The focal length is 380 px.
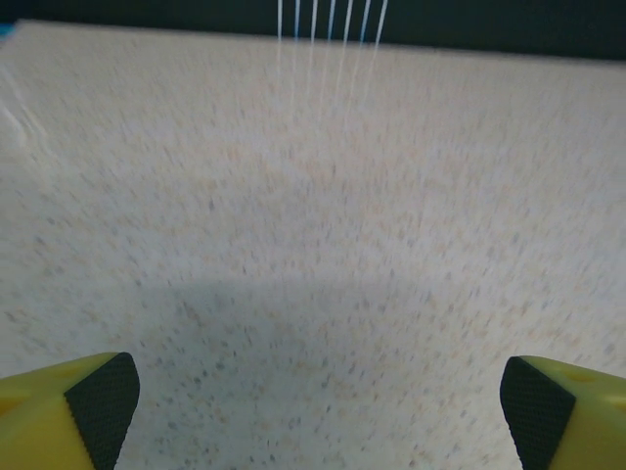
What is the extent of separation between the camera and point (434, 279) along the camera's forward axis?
0.774 ft

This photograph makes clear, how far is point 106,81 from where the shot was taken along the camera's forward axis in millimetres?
338

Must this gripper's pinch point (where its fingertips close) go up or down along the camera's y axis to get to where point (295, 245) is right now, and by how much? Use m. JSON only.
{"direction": "up", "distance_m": 0.027}

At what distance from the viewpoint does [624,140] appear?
0.353 meters

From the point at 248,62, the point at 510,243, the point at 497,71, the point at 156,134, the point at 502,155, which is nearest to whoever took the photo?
the point at 510,243

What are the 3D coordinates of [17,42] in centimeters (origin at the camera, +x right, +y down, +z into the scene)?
(-28.7, -18.6, 36.6)

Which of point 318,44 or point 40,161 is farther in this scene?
point 318,44

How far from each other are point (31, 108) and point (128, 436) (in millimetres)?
277

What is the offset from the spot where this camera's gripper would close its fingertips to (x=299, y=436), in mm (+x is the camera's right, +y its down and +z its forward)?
(-7, 59, 82)

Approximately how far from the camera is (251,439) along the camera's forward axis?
17.2 centimetres

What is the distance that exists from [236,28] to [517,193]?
1.087 feet

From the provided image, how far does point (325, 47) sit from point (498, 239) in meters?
0.281

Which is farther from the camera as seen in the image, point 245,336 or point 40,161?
point 40,161

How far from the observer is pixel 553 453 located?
74mm

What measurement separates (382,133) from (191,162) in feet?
0.522

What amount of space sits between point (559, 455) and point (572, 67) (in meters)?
0.505

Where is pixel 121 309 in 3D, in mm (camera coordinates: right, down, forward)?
(-103, 41, 205)

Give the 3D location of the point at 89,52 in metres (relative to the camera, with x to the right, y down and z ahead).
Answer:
(-0.217, -0.177, 0.366)

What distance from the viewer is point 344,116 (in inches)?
13.19

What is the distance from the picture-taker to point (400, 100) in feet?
1.181

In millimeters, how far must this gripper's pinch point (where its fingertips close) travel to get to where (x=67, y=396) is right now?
52

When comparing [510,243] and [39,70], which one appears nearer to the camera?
[510,243]

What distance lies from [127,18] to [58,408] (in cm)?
45.0

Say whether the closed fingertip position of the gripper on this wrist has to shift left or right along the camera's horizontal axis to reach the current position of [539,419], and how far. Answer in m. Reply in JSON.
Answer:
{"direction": "right", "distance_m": 0.046}

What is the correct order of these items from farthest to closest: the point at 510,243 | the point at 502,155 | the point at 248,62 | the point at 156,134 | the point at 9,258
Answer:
the point at 248,62 > the point at 502,155 > the point at 156,134 > the point at 510,243 > the point at 9,258

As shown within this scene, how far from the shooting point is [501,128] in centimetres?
34.6

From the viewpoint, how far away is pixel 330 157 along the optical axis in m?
0.299
